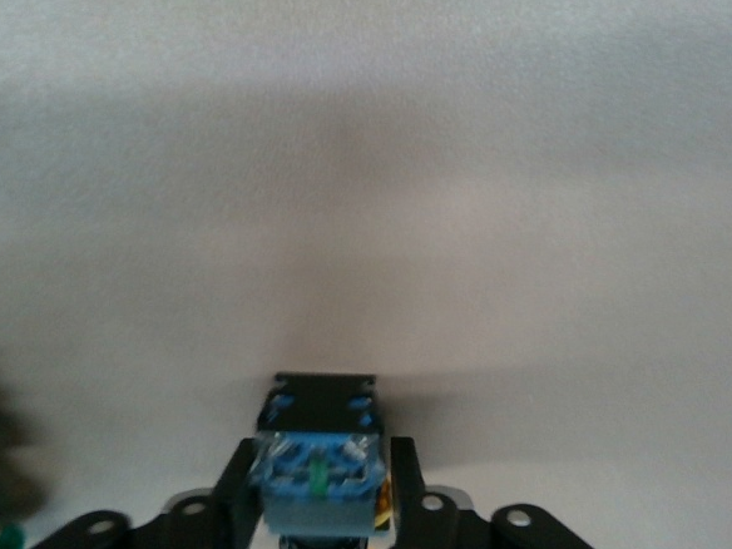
The point at (498, 217) is how far from the camera?
[A] 13 cm
[B] 28 cm
[A]

Can you estimate how far the point at (512, 252) is from the yellow-capped button at (320, 476)?
[A] 13 cm
[B] 22 cm
[C] 8 cm
[C]

How distant is the point at (535, 228) from the point at (498, 217)? No need to be exact.
1 cm

